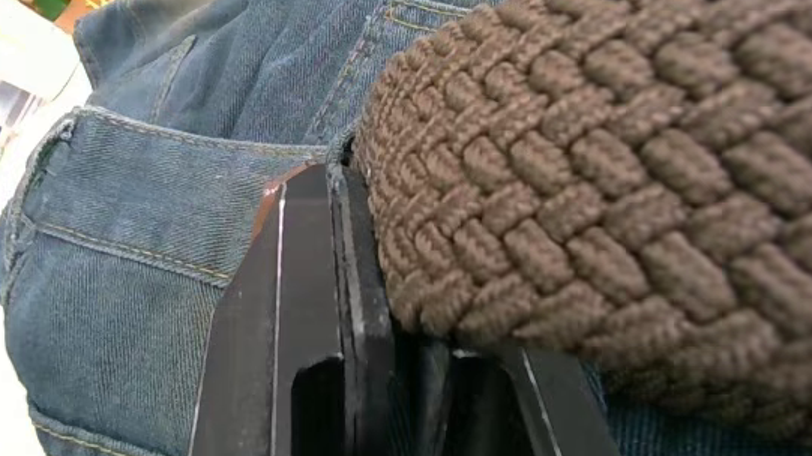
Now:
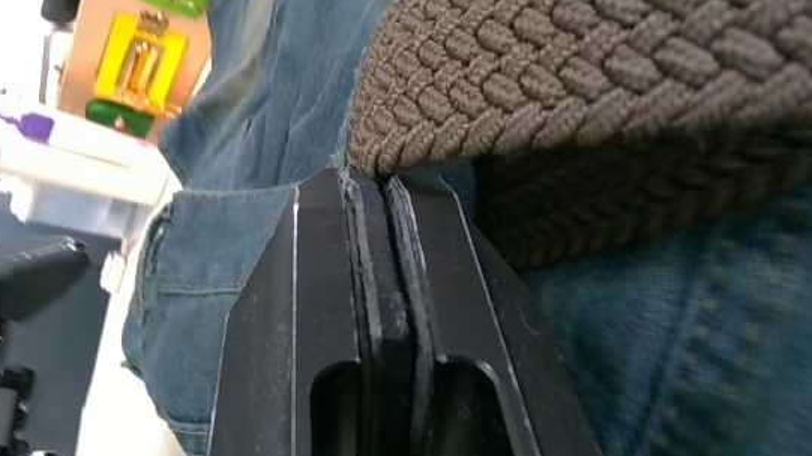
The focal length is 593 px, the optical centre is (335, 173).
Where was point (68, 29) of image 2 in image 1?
out of view
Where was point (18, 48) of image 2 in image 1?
out of view
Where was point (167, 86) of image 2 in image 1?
out of view
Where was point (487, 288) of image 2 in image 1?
on the gripper
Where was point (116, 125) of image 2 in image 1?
out of view
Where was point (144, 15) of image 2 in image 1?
out of view
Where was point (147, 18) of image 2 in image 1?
out of view
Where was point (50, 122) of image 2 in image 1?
out of view
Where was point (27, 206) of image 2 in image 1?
out of view
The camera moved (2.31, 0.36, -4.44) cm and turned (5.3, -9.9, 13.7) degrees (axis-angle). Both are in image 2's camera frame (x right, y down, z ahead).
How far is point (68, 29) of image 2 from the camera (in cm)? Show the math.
In image 1: out of view, so can't triangulate
Depth by eye: about 66.3 cm
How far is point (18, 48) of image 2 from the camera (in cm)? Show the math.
In image 1: out of view, so can't triangulate
Depth by eye: about 76.8 cm
